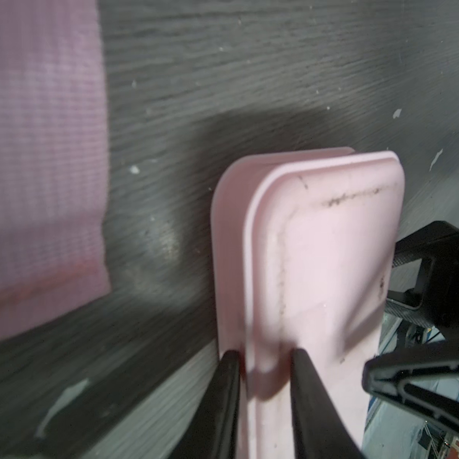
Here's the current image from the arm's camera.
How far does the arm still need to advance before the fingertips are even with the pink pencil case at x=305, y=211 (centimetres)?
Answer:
0.9 cm
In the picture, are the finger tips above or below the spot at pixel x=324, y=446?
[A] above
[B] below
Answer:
[A] above
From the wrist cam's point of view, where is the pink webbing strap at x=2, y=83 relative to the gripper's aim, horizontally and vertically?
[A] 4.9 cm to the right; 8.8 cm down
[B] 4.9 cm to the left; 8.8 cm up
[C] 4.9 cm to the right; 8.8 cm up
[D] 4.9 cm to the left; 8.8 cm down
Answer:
[B] 4.9 cm to the left; 8.8 cm up
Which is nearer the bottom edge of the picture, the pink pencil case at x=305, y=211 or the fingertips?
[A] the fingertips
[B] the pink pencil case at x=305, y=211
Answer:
[A] the fingertips
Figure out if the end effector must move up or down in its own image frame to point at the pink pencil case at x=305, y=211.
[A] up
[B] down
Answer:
[A] up
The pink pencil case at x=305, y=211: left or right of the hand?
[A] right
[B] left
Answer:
[A] right
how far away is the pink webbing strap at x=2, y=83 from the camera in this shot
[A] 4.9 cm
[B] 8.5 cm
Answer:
[A] 4.9 cm
